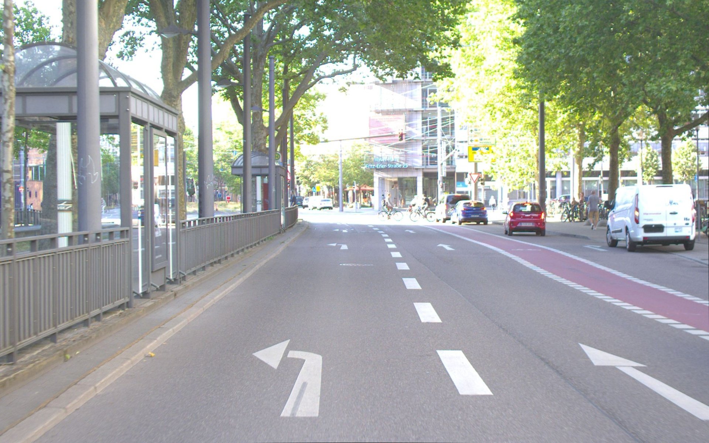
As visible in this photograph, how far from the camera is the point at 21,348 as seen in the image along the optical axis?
32.0 ft

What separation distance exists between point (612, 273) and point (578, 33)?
68.5 feet

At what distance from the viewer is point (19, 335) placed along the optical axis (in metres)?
9.67

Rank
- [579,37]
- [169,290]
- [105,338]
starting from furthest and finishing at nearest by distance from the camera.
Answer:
[579,37]
[169,290]
[105,338]

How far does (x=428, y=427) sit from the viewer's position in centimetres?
879

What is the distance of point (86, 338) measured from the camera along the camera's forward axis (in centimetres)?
1219

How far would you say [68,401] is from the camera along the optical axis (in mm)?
9274

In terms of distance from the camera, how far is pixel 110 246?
1328 cm

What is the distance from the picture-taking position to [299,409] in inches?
372

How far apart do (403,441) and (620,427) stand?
1626 mm

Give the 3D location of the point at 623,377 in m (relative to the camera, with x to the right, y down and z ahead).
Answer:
(2.44, 1.43, 11.39)

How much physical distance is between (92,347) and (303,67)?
54.1 metres

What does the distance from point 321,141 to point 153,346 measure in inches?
2506

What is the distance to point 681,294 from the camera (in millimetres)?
22037

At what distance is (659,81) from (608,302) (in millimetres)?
29206

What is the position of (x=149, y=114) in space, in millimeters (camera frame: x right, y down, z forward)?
(-2534, -1273, 15795)

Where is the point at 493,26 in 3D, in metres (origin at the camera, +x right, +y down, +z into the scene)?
(8.20, -11.00, 73.65)

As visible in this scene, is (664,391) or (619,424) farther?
(664,391)

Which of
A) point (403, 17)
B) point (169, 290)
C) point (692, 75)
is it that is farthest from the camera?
point (692, 75)

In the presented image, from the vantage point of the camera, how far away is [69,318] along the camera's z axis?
37.3 feet

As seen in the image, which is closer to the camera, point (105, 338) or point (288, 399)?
point (288, 399)

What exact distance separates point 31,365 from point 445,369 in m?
3.85
